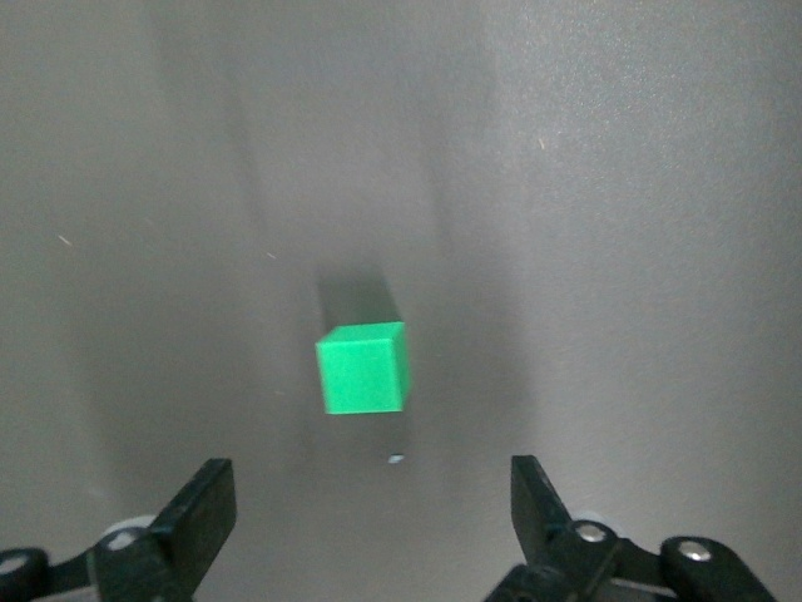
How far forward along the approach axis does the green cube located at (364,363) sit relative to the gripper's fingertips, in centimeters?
Approx. 6.1 centimeters.
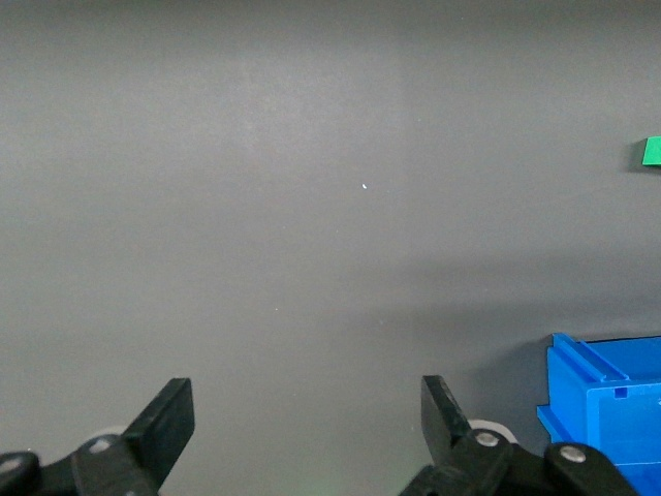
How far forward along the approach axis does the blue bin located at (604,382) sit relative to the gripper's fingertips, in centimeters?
Approx. 27.4 centimeters.
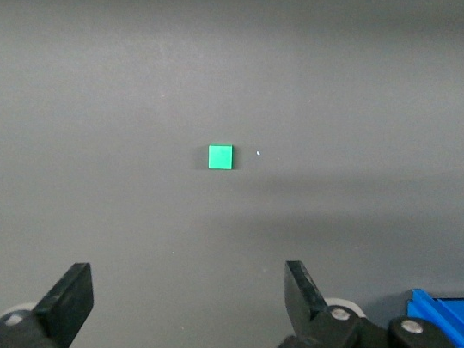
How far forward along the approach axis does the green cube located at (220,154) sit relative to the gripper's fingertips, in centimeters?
Approx. 35.1 centimeters.
